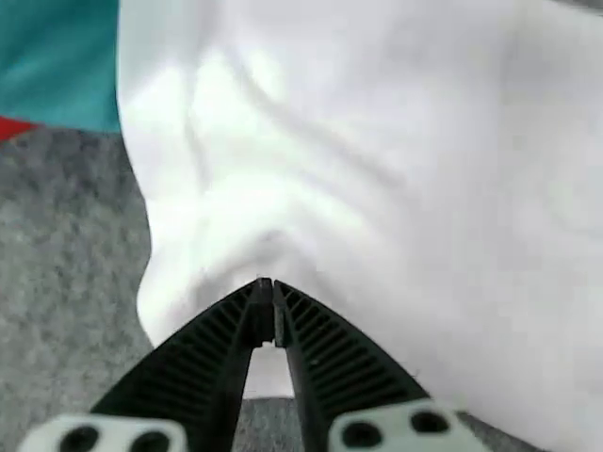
depth reading for the surface at <30, 116>: 13.5 centimeters
the surface at <555, 341> camera depth: 14.5 centimeters
point-to-point distance the surface at <192, 298>–the surface at <30, 116>: 7.7 centimeters
